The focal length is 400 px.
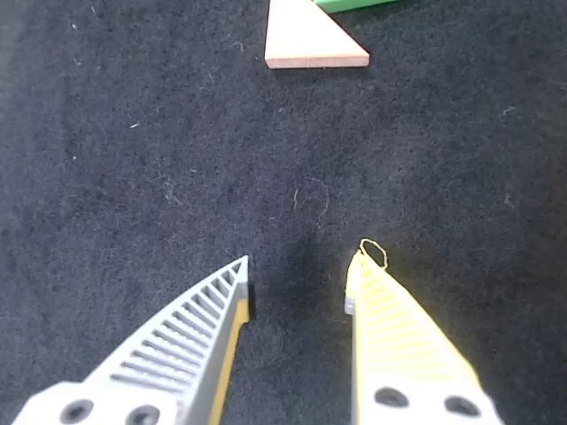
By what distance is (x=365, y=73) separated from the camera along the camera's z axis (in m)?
0.144

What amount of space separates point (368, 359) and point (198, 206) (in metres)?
0.095

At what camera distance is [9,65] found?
18.3 cm

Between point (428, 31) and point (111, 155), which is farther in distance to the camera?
point (111, 155)

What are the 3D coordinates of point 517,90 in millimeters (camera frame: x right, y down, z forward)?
(77, -41, 132)

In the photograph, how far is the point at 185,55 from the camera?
162 mm

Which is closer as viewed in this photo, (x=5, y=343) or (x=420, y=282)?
(x=420, y=282)

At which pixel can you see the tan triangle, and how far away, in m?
(310,40), 0.143 m

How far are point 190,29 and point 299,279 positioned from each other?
10.9 centimetres

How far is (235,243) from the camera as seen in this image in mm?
152

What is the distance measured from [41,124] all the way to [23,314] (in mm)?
83

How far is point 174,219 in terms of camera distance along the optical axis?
0.520 ft

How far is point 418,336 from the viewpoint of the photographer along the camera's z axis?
8.8 cm

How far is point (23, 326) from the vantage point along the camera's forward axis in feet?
0.563

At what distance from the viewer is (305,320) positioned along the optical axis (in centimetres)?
14.3

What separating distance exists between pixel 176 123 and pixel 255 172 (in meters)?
0.039

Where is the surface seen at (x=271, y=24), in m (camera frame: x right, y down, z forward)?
(-0.004, -0.070, 0.147)
